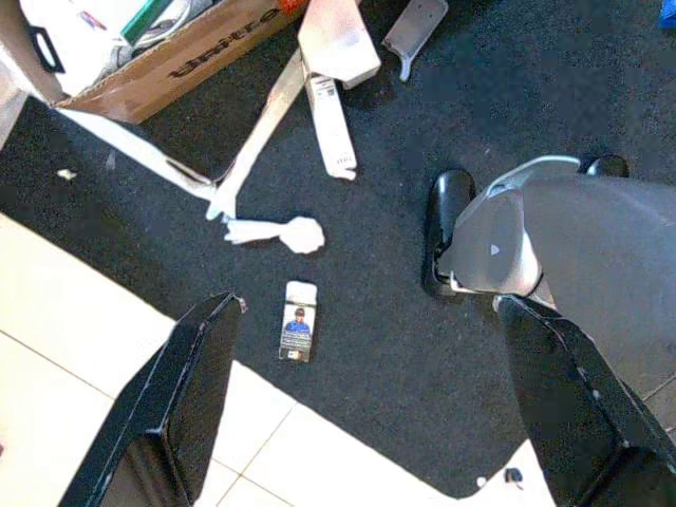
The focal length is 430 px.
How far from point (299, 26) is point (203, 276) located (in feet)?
1.261

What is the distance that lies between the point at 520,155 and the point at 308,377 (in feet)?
1.553

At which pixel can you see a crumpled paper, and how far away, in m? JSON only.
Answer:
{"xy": [300, 233], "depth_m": 0.611}

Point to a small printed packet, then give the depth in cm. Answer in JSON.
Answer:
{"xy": [298, 336], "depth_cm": 64.8}

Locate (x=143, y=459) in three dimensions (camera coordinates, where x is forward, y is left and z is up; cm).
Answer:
(6.5, 3.1, -3.3)

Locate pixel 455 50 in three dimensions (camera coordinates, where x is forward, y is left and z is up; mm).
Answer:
(591, -156, 275)

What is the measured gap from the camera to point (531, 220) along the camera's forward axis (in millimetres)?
249

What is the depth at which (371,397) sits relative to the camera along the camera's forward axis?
691 mm

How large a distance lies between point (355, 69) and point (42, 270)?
1.847ft

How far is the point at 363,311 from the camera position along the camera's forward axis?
2.174 feet

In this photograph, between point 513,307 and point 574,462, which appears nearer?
point 574,462

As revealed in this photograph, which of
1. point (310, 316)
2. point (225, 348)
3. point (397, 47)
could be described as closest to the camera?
point (225, 348)

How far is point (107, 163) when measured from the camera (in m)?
0.613

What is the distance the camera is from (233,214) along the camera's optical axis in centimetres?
63.0

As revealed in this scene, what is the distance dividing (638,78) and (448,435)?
2.024 ft

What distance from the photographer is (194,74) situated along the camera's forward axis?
53.3cm

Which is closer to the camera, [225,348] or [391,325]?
[225,348]

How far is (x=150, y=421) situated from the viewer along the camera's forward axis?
0.066m

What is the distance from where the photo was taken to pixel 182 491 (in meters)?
0.075
